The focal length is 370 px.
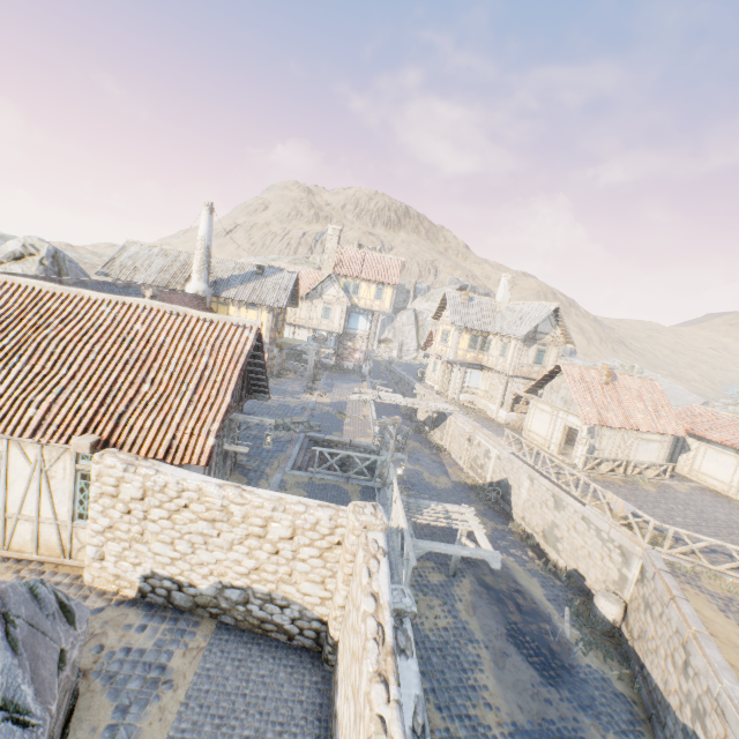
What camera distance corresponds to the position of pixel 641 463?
2258cm

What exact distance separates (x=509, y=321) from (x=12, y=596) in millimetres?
31786

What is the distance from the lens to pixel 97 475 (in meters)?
7.69

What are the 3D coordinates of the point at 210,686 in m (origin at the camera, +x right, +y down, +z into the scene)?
(-2.81, 5.61, 6.54)

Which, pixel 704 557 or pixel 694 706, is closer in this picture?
pixel 694 706

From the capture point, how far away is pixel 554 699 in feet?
36.2

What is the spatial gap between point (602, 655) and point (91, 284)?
23335mm

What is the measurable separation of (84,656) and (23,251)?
25.1 m

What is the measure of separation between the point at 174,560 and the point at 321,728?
4144 mm

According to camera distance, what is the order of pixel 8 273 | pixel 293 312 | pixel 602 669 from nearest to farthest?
pixel 8 273, pixel 602 669, pixel 293 312

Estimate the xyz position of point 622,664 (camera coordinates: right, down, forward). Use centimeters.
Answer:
(867, 1009, 1263)

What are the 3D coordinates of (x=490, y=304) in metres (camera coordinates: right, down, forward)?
(11.16, -6.04, 34.19)

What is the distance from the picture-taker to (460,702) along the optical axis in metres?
10.4

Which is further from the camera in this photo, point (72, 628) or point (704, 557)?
point (704, 557)

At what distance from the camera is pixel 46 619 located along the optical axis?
4.70 meters

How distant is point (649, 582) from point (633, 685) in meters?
3.22

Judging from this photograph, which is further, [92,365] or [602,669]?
[602,669]

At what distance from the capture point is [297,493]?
1344 cm

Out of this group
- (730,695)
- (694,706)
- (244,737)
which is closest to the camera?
(244,737)

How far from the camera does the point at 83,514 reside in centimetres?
834

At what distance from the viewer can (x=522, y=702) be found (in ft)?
35.2

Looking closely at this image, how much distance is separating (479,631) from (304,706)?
29.0ft

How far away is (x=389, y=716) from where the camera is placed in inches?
150
